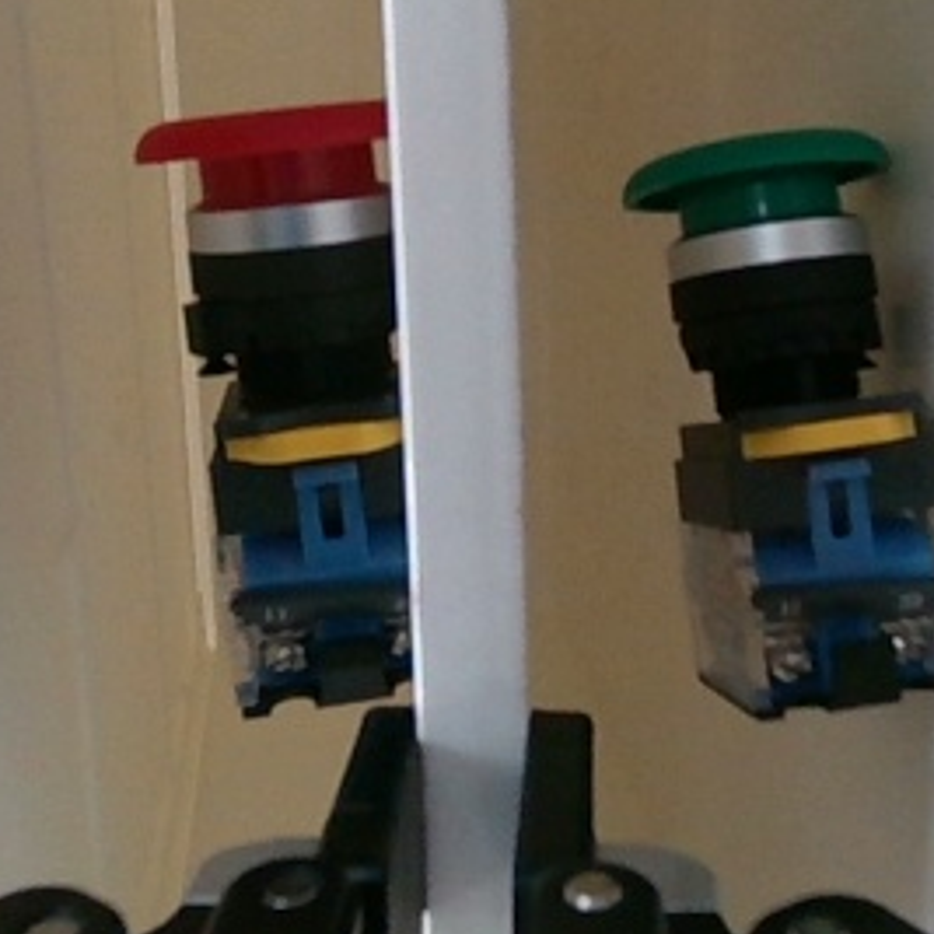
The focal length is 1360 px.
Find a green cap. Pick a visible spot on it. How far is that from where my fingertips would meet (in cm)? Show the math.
Where the fingertips would meet: pixel (475, 839), depth ≈ 16.4 cm
Green cap: pixel (778, 173), depth ≈ 18.3 cm
Forward = object depth - fingertip depth = 18.3 - 16.4 = 1.9 cm
Right of the fingertips ≈ 4.0 cm
Down from the fingertips ≈ -8.3 cm
Total distance = √(forward² + right² + down²) = √(1.9² + 4.0² + (-8.3)²) = 9.4 cm
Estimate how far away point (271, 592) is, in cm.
16.6
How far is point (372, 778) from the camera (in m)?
0.143
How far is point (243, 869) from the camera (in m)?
0.124
